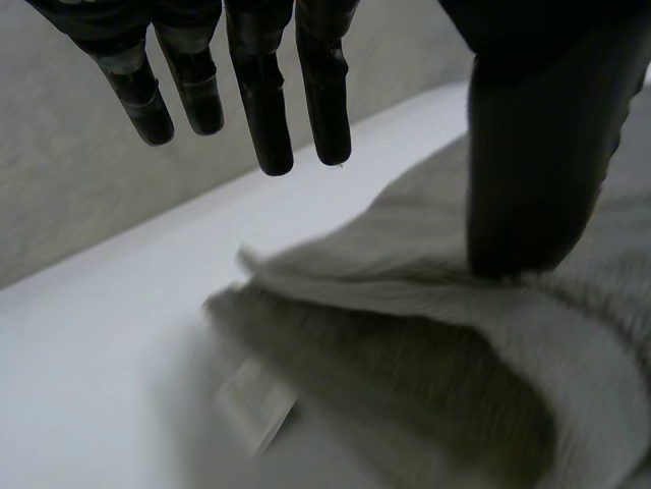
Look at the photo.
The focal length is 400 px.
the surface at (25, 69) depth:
51.1 centimeters
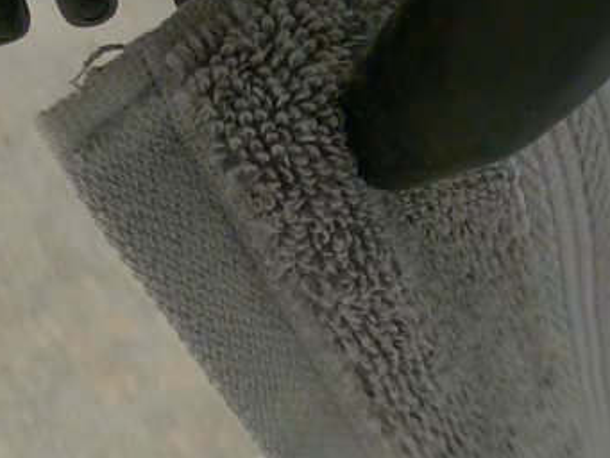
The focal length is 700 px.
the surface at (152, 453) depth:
64.3 centimeters
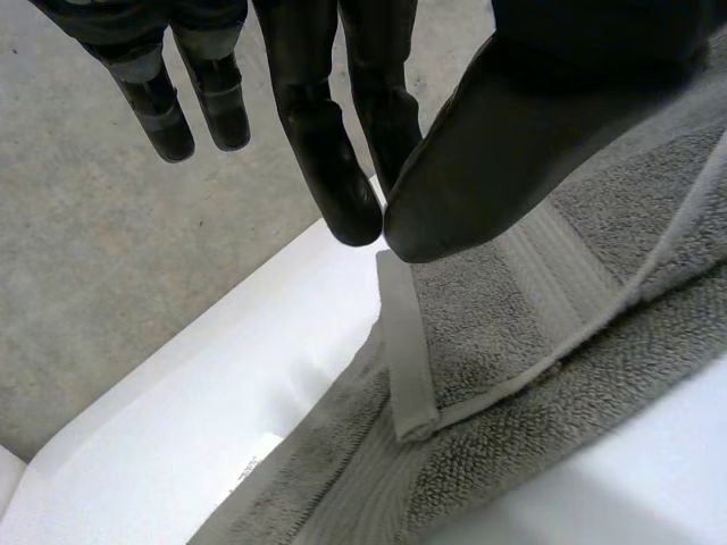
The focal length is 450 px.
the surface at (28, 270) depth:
54.0 centimeters
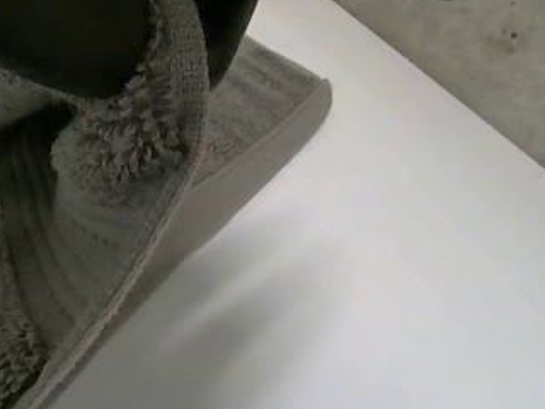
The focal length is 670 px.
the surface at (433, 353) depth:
38.7 centimeters
